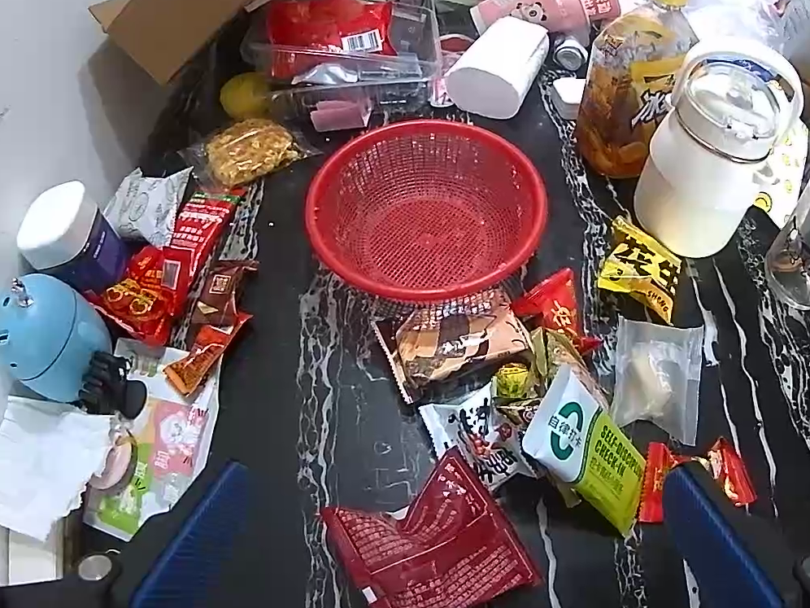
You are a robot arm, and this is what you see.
Input: Exceeds 30 centimetres in width: the basket located at <424, 208>?
A) No B) Yes
Output: A
Input: What's the distance to the barcode-labelled red bag located at <437, 562> from the camera position?
A) 24.2 centimetres B) 13.3 centimetres
Output: A
Input: how far away is the white-capped blue jar from the camera in this shot
A) 30.0 centimetres B) 14.1 centimetres C) 6.6 centimetres
Output: A
Input: What is the distance between the white-capped blue jar located at <67, 238> and the barcode-labelled red bag located at <437, 562>, measured point to point?
A) 35.1 centimetres B) 21.1 centimetres C) 97.4 centimetres D) 58.4 centimetres
Output: A
